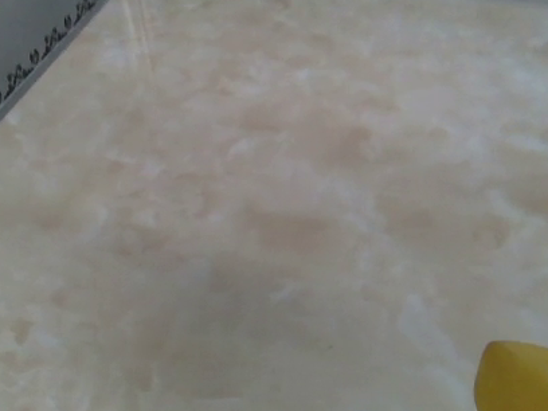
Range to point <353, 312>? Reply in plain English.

The camera sees point <353, 312> at a depth of 272 mm.

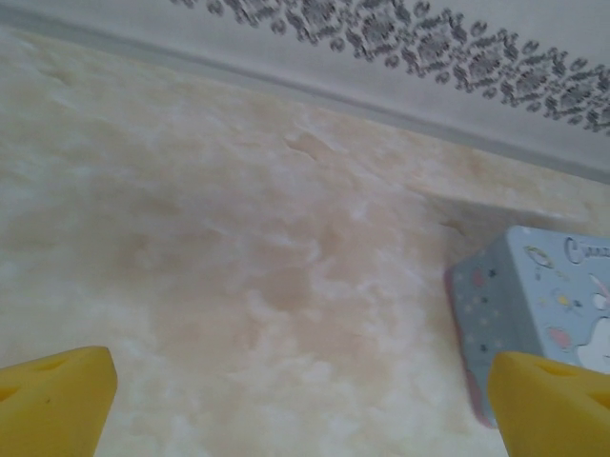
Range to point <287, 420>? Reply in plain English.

The camera sees point <287, 420> at a depth of 230 mm.

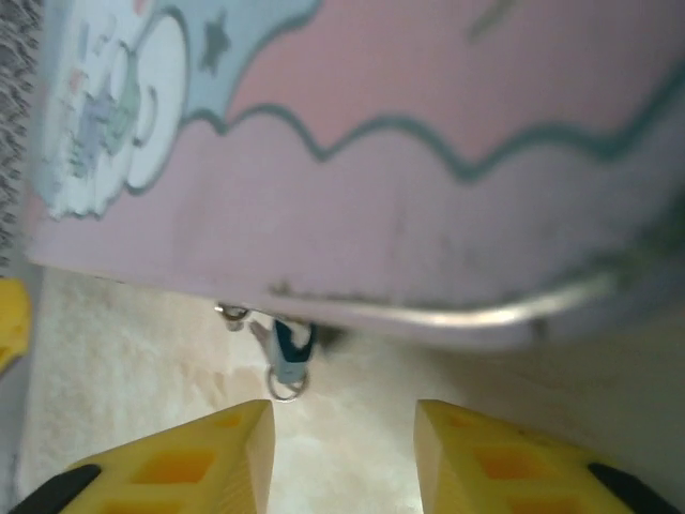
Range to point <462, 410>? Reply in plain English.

The camera sees point <462, 410> at a depth of 83 mm.

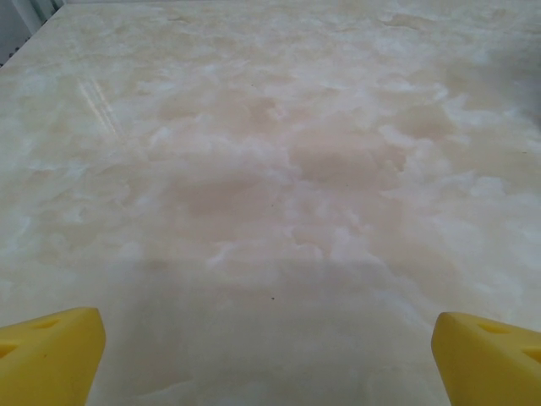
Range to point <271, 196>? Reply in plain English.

The camera sees point <271, 196> at a depth of 191 mm.

